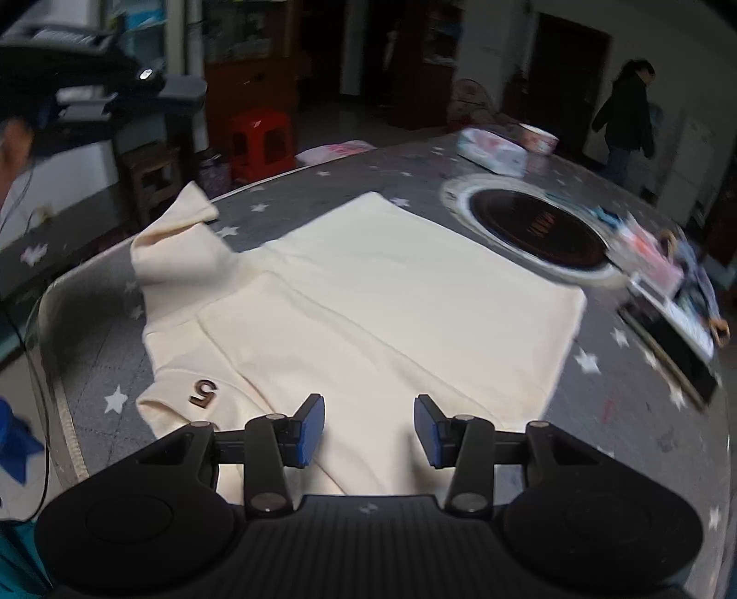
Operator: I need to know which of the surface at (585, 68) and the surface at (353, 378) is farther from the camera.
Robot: the surface at (585, 68)
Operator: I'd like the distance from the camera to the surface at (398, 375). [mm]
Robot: 227 mm
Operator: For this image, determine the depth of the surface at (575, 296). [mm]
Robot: 300 mm
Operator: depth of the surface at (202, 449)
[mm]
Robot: 72 mm
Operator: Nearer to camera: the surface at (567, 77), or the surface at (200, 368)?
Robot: the surface at (200, 368)
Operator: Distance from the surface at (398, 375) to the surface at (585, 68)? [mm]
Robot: 5029 mm
